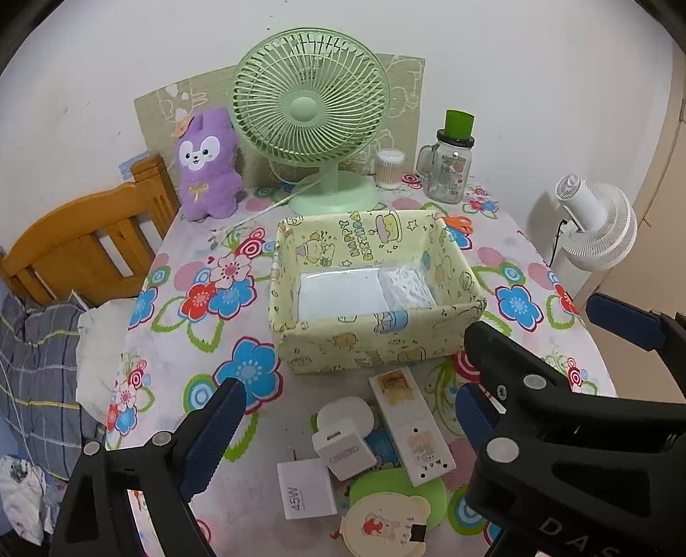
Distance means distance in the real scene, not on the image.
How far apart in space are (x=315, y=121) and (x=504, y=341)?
0.336 m

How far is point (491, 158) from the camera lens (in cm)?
60.7

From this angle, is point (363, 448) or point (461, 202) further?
point (461, 202)

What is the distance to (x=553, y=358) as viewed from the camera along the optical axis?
0.285 metres

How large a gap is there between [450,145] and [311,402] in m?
0.466

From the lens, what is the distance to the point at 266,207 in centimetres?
52.7

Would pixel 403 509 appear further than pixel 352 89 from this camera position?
No

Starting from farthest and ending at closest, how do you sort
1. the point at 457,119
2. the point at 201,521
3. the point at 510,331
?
the point at 457,119
the point at 510,331
the point at 201,521

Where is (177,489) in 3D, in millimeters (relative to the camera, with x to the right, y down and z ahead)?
(-43, 52, 46)

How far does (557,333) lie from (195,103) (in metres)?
0.750

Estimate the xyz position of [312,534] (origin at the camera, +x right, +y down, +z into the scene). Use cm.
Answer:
(-3.1, 23.2, 17.5)

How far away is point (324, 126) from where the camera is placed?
0.325m

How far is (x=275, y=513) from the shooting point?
18.8 centimetres

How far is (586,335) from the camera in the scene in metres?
0.304

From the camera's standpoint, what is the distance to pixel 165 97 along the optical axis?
391 mm

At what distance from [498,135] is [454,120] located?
0.838 feet

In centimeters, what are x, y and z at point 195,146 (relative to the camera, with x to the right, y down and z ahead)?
(-27.3, -25.3, 43.0)

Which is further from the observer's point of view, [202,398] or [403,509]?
[202,398]

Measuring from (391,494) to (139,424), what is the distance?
29.9cm

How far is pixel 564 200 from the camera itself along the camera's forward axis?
0.542 meters

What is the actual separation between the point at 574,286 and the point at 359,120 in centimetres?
145.4

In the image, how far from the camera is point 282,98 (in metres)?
0.291

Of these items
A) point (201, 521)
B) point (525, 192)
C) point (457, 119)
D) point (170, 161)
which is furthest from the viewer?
point (525, 192)
